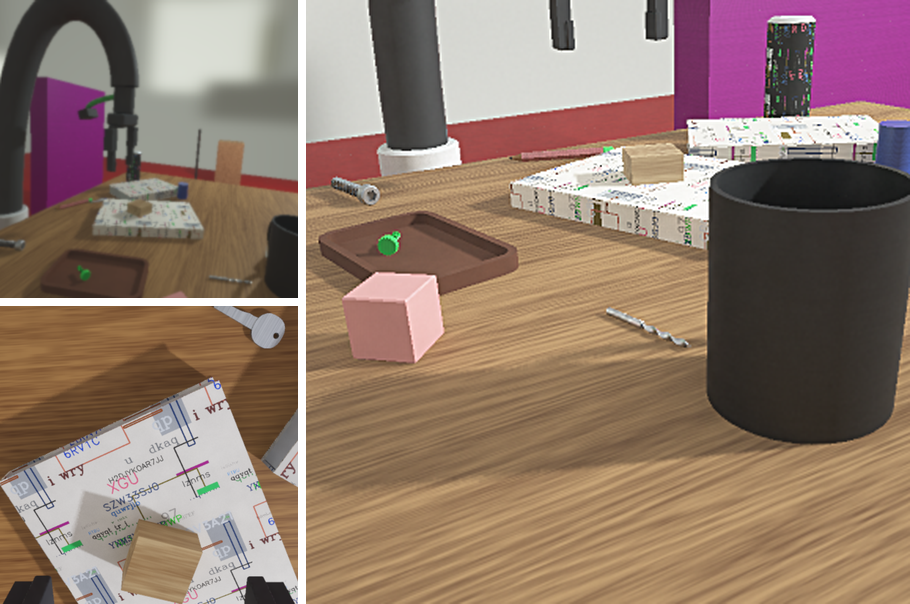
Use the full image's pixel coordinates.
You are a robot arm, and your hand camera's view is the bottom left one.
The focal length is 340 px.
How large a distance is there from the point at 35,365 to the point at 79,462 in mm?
74

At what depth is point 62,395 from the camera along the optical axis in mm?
245

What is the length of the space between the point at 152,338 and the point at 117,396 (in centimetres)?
4.7

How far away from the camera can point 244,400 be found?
0.815 feet

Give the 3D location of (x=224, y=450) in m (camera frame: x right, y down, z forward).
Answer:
(0.052, -0.003, 0.236)

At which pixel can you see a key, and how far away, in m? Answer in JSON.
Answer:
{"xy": [255, 324], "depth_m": 0.229}

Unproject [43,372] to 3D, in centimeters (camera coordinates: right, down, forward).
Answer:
(-7.4, -5.8, 24.0)

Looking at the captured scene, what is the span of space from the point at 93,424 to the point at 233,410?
0.336ft

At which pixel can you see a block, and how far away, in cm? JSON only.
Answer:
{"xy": [160, 561], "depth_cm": 23.5}

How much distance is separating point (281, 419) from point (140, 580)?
154 mm

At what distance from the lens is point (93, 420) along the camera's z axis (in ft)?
0.823

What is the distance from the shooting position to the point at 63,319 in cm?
22.9

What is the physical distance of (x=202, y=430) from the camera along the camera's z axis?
0.232 m

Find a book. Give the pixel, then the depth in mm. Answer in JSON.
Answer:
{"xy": [165, 485], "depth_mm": 244}

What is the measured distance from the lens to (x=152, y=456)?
237mm

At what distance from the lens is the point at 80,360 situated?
237 millimetres

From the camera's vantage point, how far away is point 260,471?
0.266m
